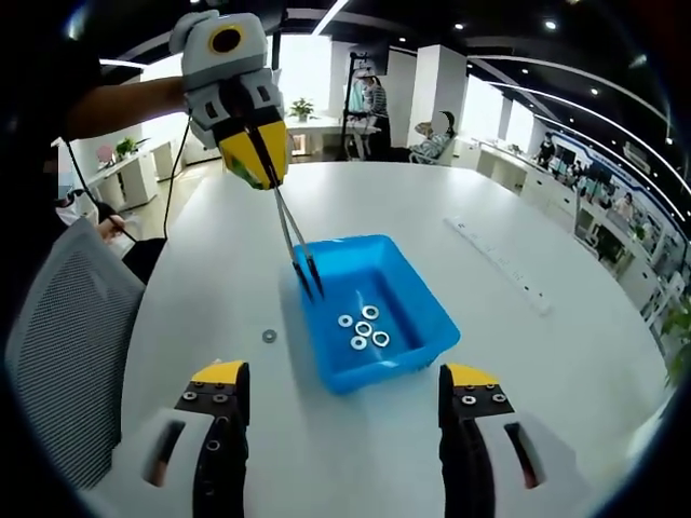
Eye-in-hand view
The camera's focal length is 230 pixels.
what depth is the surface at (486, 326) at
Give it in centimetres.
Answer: 24.3 centimetres
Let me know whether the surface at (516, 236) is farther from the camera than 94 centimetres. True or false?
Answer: False
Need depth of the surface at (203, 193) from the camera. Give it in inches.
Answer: 20.1 inches
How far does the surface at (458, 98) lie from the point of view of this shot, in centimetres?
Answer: 305.1 centimetres
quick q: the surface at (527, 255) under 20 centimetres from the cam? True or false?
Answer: False
